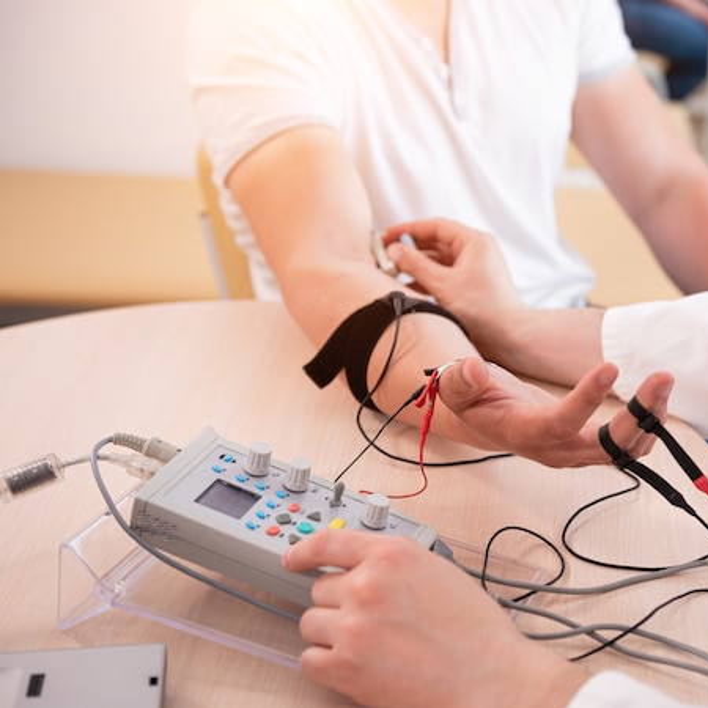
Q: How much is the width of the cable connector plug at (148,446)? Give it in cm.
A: 1.1 cm
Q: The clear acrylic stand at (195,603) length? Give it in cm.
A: 28.9 cm
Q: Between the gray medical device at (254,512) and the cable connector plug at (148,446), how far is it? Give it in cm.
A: 10.1 cm
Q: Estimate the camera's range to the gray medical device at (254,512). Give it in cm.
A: 92.2 cm
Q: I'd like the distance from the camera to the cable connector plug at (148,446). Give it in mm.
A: 978 mm
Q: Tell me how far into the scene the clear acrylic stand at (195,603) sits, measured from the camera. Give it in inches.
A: 36.0 in
